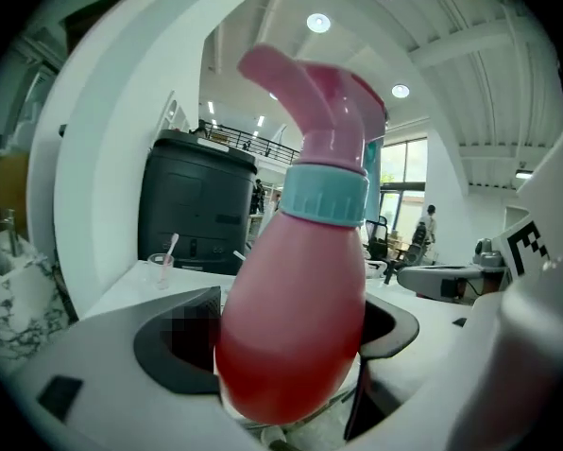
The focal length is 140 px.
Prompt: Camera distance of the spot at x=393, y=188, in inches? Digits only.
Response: 172.7

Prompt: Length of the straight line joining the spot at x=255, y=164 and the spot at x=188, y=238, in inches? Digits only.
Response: 18.6

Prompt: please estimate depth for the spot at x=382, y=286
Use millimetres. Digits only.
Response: 830

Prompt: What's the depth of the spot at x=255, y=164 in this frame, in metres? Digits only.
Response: 0.667

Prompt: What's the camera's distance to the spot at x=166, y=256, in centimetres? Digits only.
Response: 40.8

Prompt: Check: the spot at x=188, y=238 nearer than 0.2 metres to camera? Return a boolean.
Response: false

